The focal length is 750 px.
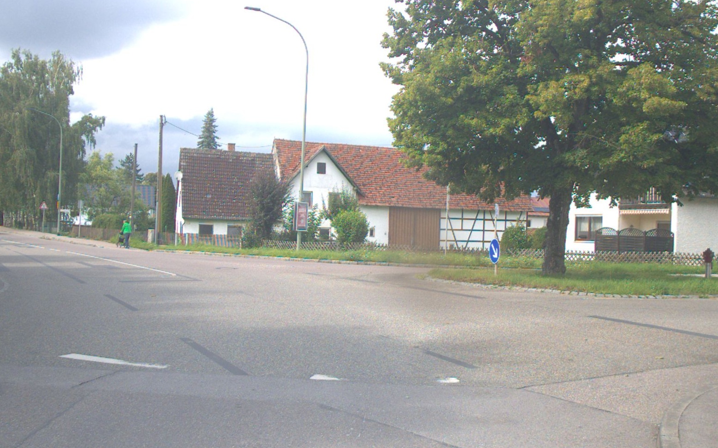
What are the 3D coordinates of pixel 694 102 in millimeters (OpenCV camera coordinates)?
(8563, -2955, 19351)

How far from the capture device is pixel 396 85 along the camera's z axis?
2058 cm

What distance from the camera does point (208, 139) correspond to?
75602 millimetres

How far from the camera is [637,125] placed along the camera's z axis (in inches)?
694

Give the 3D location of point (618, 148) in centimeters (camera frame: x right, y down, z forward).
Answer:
(630, -174, 1835)

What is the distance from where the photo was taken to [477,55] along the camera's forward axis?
19.0 metres

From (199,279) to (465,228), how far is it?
141 ft

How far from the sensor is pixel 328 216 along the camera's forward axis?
46006 mm

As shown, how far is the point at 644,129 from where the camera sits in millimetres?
17104

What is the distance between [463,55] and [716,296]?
8.11 m

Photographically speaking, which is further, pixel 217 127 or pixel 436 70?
pixel 217 127

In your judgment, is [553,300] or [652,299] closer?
[553,300]

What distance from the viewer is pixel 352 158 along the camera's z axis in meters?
60.7

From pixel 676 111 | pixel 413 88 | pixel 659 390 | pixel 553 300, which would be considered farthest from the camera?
pixel 676 111

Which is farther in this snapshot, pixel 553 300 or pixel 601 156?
pixel 601 156

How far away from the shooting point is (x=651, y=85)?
656 inches

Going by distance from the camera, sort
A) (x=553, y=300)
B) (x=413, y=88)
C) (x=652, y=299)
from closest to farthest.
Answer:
(x=553, y=300), (x=652, y=299), (x=413, y=88)

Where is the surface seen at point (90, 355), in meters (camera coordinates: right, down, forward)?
(-3.09, 1.44, 8.52)

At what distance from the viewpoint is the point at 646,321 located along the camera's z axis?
1208 cm

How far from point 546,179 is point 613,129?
2375mm

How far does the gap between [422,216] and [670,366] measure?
168 feet

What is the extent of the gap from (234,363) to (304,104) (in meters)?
26.5

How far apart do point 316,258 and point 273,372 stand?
23.8 metres
